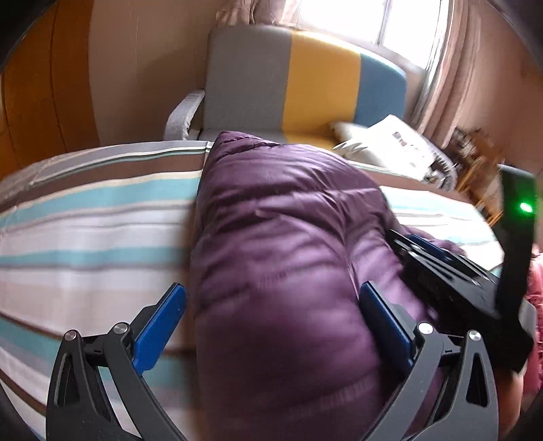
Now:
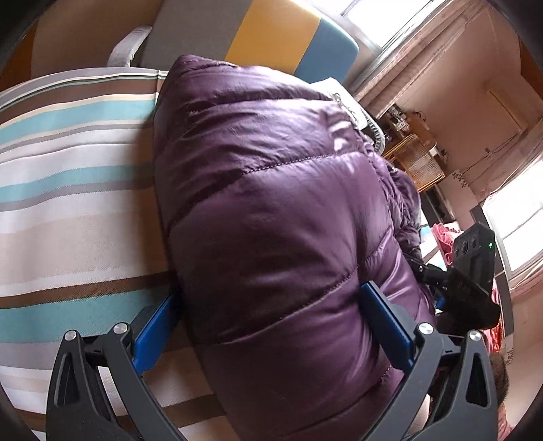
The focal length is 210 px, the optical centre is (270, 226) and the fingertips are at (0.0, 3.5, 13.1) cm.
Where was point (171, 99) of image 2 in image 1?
[206, 189]
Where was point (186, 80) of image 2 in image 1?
[219, 169]
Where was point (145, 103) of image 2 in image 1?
[192, 182]
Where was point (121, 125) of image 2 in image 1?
[169, 206]
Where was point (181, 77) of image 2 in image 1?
[216, 163]
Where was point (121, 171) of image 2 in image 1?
[167, 253]
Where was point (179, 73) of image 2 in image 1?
[215, 158]
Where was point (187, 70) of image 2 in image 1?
[223, 154]
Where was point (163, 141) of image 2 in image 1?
[199, 231]
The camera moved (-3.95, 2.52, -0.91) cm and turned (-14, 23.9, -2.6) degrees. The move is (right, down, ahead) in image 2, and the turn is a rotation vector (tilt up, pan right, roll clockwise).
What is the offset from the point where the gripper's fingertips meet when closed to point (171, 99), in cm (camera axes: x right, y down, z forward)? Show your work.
Same point in image 1: (206, 189)
Lens distortion: too large to triangulate
Depth: about 11.7 cm
Right of the camera: about -7.1 cm
Down from the camera: about -9.1 cm
From the fingertips = (right, down, depth) - fingertips = (-7.1, -9.1, 11.7) - (0.0, 3.5, 13.1) = (-7.1, -12.6, -1.4) cm
Would closing now pinch that exact spot? no
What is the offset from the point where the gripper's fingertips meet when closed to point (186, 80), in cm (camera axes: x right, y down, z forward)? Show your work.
Same point in image 1: (219, 169)
Lens distortion: too large to triangulate
Depth: about 11.4 cm
Right of the camera: about -6.1 cm
Down from the camera: about -10.5 cm
From the fingertips = (right, down, depth) - fingertips = (-6.1, -10.5, 11.4) - (0.0, 3.5, 13.1) = (-6.1, -14.0, -1.7) cm
Would closing now pinch that exact spot? no
